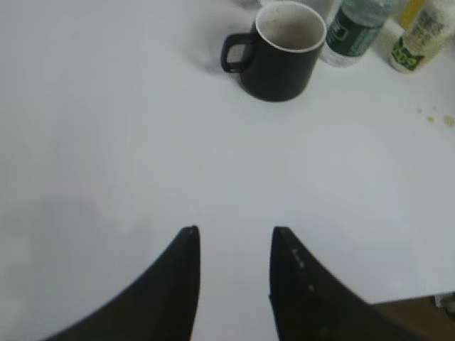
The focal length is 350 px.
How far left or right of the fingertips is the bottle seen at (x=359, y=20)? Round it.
15 centimetres to the right
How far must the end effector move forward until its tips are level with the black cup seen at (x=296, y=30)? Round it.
36 centimetres
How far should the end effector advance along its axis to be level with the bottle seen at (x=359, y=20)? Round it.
34 centimetres
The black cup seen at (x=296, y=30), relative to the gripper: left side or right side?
Right
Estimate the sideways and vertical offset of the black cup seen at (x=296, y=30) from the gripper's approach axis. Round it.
8 centimetres to the right, 7 centimetres up
